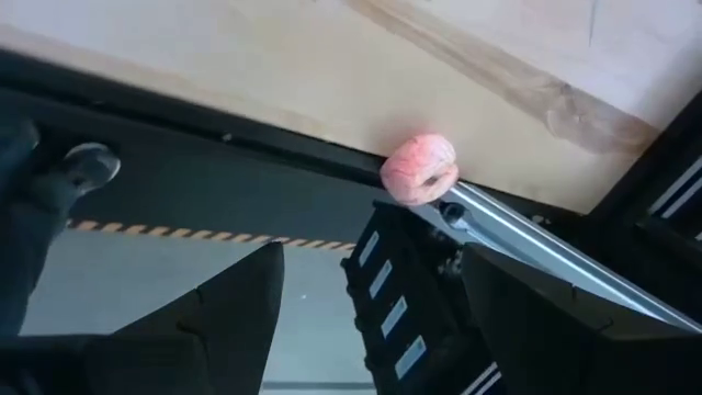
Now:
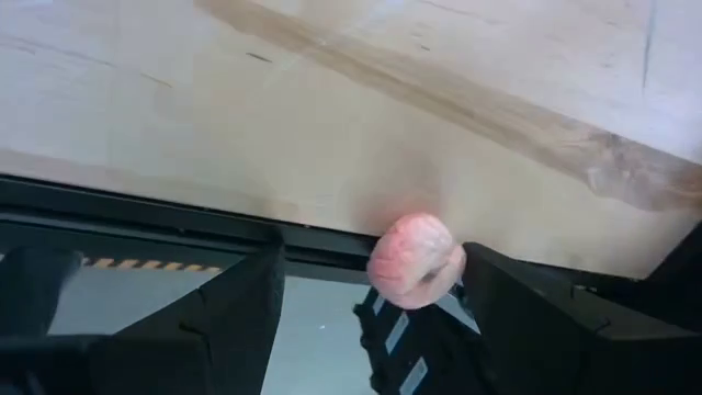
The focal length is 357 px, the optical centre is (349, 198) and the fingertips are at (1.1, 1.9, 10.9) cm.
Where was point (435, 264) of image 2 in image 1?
[439, 171]
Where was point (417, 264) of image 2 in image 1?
[427, 168]
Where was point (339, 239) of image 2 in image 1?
[353, 156]
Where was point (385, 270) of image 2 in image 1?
[402, 168]
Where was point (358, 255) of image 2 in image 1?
[368, 171]
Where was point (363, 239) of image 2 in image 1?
[373, 158]
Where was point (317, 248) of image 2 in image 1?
[334, 161]
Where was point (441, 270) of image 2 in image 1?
[441, 177]
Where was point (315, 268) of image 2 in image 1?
[330, 180]
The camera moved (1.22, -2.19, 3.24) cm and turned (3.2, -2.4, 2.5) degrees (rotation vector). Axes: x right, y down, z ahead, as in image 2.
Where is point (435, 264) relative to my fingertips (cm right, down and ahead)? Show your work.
Match in image 1: (439, 171)
Lens distortion: small
With the camera's turn undone = (439, 171) rotated by (-3.2, 2.4, -2.5) degrees = (454, 187)
Disparity in y = 187 − 264 = -77 px
Pixels from centre = 187 − 198 = -11 px
Depth = (focal length × move down − pixels from centre × move ahead) ÷ disparity = (357 × (-2.19) − (-11) × 3.24) ÷ (-77) = (-781.83 − (-35.64)) ÷ (-77) = -746.19 ÷ (-77) = 9.7 cm
Right of the camera = (x − centre x) × depth ÷ focal length = (435 − 349) × 9.7 ÷ 357 = 2.3 cm
Down from the camera = (y − centre y) × depth ÷ focal length = (264 − 198) × 9.7 ÷ 357 = 1.8 cm
Offset = (right, down, depth) − fingertips = (2.3, 1.8, 9.7) − (1.1, 1.9, 10.9) = (1.2, -0.1, -1.2) cm
Between the fingers? yes
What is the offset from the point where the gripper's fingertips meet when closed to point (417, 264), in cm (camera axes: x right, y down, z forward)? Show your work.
Match in image 1: (427, 168)
Lens distortion: small
With the camera's turn undone = (427, 168) rotated by (-3.2, 2.4, -2.5) degrees = (442, 184)
Disparity in y = 184 − 264 = -80 px
Pixels from centre = 184 − 198 = -14 px
Depth = (focal length × move down − pixels from centre × move ahead) ÷ disparity = (357 × (-2.19) − (-14) × 3.24) ÷ (-80) = (-781.83 − (-45.36)) ÷ (-80) = -736.47 ÷ (-80) = 9.2 cm
Right of the camera = (x − centre x) × depth ÷ focal length = (417 − 349) × 9.2 ÷ 357 = 1.8 cm
Down from the camera = (y − centre y) × depth ÷ focal length = (264 − 198) × 9.2 ÷ 357 = 1.7 cm
Offset = (right, down, depth) − fingertips = (1.8, 1.7, 9.2) − (1.1, 1.9, 10.9) = (0.7, -0.2, -1.7) cm
Between the fingers? yes
